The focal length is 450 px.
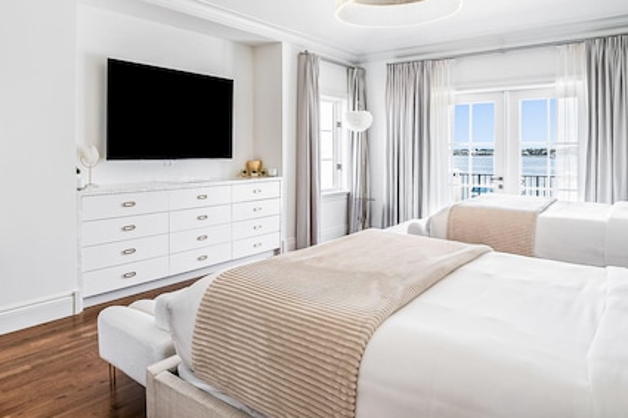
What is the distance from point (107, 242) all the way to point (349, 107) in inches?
153

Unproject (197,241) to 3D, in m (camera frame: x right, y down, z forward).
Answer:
(-1.11, 0.30, 4.13)

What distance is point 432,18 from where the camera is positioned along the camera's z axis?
264 cm

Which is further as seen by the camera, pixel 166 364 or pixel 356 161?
pixel 356 161

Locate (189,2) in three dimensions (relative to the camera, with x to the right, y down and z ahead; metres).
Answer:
(-1.08, -1.81, 3.66)

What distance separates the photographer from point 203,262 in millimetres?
4232

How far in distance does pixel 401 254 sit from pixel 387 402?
1093 mm

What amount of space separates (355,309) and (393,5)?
1.87 metres

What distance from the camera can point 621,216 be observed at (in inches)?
144

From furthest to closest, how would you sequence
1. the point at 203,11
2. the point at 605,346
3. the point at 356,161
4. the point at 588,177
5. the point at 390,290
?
1. the point at 356,161
2. the point at 588,177
3. the point at 203,11
4. the point at 390,290
5. the point at 605,346

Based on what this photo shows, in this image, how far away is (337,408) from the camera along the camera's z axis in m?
1.32

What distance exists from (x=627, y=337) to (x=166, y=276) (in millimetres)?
3331

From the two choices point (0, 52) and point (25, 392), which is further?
point (0, 52)

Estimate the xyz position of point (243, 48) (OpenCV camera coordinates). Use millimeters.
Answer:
(-826, -1865, 4971)

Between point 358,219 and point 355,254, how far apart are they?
3.99m

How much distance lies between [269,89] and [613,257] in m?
3.46

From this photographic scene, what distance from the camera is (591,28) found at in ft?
16.1

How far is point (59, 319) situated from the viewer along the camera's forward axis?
122 inches

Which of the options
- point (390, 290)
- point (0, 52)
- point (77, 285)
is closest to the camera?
point (390, 290)

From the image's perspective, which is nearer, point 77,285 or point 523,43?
point 77,285

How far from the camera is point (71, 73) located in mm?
2989

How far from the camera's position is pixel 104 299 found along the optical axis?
3521mm

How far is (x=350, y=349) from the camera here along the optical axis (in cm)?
134
